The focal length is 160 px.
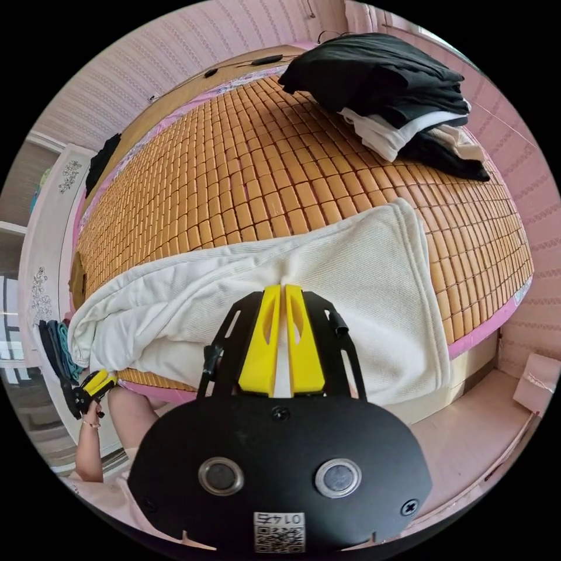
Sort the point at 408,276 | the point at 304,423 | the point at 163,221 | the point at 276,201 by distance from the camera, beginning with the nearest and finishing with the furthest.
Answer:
1. the point at 304,423
2. the point at 408,276
3. the point at 276,201
4. the point at 163,221

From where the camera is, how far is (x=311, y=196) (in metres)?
0.189

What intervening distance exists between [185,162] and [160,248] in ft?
0.633

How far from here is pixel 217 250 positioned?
0.199 m

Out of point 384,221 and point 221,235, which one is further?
point 221,235

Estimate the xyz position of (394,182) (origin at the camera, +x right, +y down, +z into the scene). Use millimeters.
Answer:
(151, -138, 164)

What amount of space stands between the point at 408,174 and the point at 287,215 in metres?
0.191

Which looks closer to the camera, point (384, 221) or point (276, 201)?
point (384, 221)

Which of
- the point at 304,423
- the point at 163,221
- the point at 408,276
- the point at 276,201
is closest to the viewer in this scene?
the point at 304,423

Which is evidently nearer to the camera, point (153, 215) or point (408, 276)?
point (408, 276)

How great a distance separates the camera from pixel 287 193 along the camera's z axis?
195 millimetres

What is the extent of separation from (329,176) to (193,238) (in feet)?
0.706

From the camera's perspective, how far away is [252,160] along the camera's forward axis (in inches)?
8.54

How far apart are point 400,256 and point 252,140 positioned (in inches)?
11.59

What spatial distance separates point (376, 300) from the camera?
0.152 meters

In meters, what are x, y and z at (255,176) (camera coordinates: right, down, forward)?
(-0.039, -0.161, 0.209)

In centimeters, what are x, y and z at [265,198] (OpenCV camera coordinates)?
(-2.2, -11.6, 20.1)

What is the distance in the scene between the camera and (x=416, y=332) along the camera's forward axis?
14.1 centimetres

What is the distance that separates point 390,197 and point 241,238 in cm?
20.3

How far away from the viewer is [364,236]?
15.6 centimetres

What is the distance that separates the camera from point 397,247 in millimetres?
151

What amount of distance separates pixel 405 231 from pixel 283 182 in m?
0.167

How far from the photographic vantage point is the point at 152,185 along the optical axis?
0.275m
